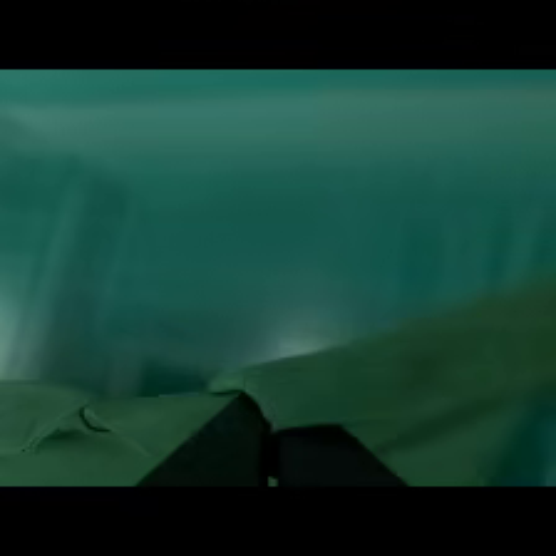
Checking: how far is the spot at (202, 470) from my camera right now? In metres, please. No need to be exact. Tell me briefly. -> Looks like 0.11 m.
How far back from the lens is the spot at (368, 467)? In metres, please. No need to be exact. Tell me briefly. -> 0.11 m or so.
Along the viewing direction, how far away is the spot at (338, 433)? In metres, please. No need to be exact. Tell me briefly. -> I'd say 0.12 m.
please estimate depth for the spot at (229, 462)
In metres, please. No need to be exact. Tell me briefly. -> That's 0.11 m.
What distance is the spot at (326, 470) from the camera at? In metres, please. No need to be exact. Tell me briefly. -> 0.11 m from the camera.
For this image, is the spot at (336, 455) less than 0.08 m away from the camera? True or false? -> false
